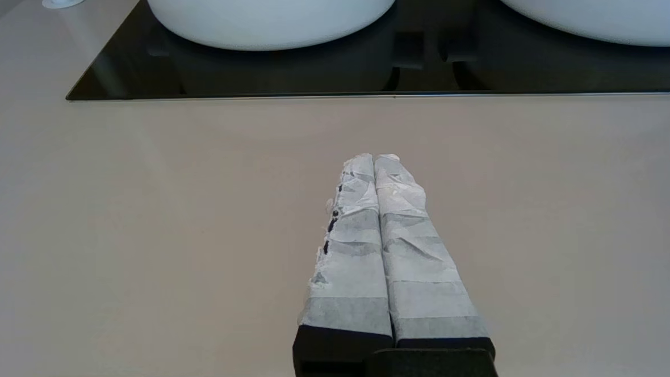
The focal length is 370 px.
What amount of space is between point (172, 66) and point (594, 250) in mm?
419

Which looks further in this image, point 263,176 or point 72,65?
point 72,65

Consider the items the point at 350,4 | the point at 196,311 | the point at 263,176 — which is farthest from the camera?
the point at 350,4

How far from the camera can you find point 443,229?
0.841 ft

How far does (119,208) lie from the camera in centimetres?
28.2

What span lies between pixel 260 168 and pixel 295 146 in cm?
3.6

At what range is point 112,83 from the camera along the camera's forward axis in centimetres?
38.3

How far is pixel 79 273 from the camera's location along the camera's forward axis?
9.80 inches

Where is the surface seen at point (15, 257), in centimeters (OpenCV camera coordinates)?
(-22.1, 4.8, 25.9)

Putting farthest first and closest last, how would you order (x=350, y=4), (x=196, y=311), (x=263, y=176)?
1. (x=350, y=4)
2. (x=263, y=176)
3. (x=196, y=311)

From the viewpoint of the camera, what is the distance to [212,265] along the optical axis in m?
0.249

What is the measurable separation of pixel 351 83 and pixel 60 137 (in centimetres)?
27.2

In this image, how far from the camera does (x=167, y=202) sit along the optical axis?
284 mm

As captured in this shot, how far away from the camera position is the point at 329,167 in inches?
11.82

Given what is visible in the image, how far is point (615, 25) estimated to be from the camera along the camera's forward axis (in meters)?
0.379

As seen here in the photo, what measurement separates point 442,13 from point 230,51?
25.7 centimetres

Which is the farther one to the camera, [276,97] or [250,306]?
[276,97]

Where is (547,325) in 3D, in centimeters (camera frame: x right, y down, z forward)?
(12.5, 8.1, 21.5)

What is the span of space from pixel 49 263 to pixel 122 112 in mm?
159

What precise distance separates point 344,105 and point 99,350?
263 millimetres

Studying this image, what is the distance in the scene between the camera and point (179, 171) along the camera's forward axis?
30.4 centimetres

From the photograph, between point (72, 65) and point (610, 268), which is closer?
point (610, 268)

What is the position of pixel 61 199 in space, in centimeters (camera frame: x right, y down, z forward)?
(-21.2, 0.9, 29.0)
